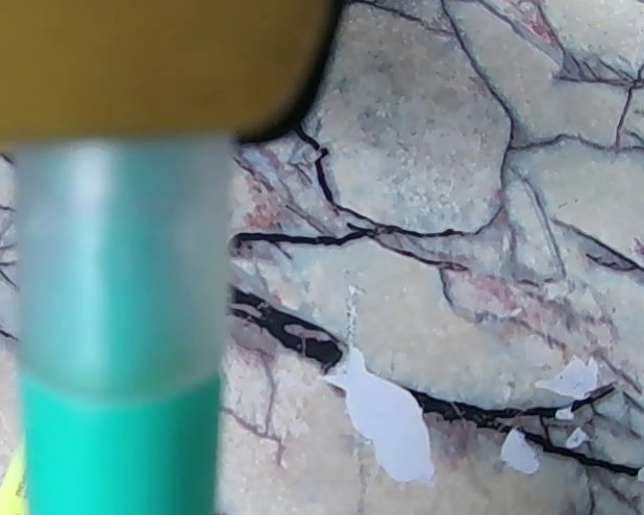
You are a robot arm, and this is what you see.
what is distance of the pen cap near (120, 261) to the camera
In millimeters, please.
38 mm
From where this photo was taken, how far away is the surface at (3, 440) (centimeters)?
24.1 cm
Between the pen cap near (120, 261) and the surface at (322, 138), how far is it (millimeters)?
241 mm
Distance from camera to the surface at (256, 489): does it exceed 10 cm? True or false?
true
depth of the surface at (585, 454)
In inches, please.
8.1 in
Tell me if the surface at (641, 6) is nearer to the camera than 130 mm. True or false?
false
